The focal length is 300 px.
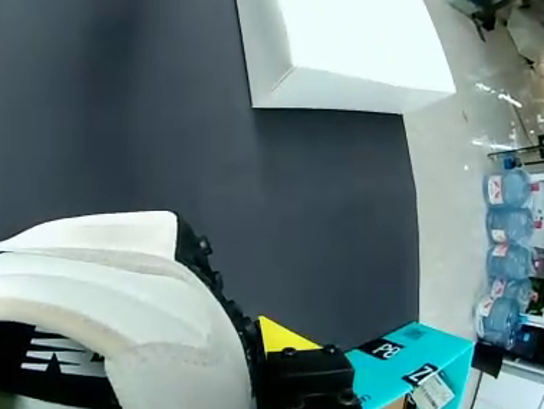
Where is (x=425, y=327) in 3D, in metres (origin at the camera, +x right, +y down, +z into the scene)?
(0.302, 0.232, 0.494)

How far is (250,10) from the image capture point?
0.366 meters

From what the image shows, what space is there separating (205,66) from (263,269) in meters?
0.300

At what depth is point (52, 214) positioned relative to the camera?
0.308m

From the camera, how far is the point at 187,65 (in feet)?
1.256

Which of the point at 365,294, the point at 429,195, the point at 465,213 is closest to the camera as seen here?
the point at 365,294

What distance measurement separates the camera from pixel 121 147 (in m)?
0.346

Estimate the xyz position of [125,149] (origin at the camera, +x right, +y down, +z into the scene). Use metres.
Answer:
(-0.185, -0.071, 0.349)

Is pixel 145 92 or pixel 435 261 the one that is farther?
pixel 435 261

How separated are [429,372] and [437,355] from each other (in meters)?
0.054

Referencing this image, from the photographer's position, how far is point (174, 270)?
0.090m

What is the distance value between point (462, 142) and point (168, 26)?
2.162 metres

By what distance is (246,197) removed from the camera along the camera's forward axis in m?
0.409

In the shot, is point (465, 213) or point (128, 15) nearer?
point (128, 15)

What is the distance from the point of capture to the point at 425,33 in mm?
386

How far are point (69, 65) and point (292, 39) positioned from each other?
30.3cm

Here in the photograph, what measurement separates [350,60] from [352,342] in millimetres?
434

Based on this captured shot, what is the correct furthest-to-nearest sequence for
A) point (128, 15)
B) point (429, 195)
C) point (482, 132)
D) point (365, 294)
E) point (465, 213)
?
point (482, 132) → point (465, 213) → point (429, 195) → point (365, 294) → point (128, 15)

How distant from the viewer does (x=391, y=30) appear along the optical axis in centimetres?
35.1

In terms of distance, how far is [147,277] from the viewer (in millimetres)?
79

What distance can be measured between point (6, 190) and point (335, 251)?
0.488 meters

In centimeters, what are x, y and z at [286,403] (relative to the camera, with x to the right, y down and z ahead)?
(0.5, 5.3, 6.8)

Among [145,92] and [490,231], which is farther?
[490,231]
